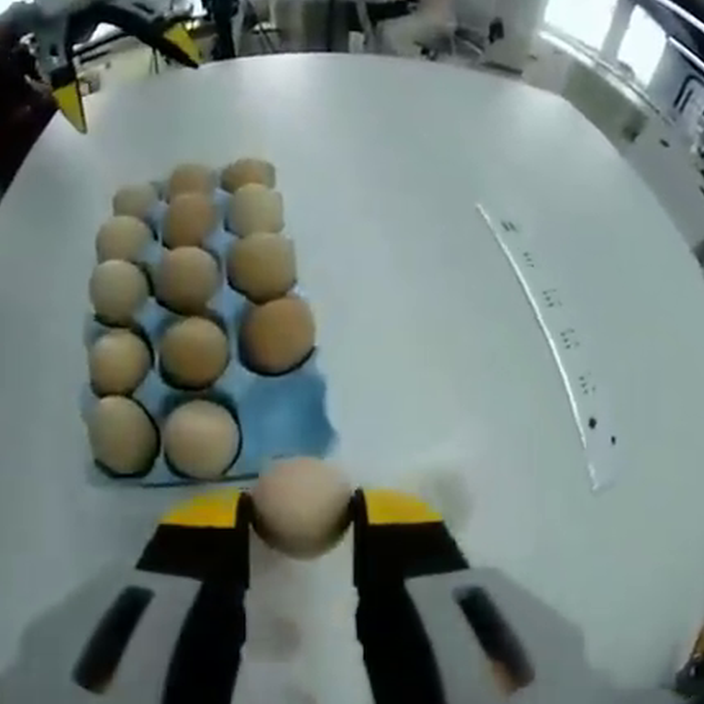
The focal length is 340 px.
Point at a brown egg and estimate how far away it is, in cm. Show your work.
Pixel: (259, 262)
Edges: (226, 267), (295, 267)
Apparent size = 295 - 226 = 69 px
Real size ~ 4.1 cm
Depth = focal length * real size / apparent size = 340 * 4.1 / 69 = 20.2 cm
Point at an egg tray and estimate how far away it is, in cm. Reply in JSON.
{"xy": [277, 410], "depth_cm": 18.0}
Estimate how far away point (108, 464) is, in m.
0.151
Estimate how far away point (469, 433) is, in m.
0.197
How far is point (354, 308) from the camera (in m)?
0.235
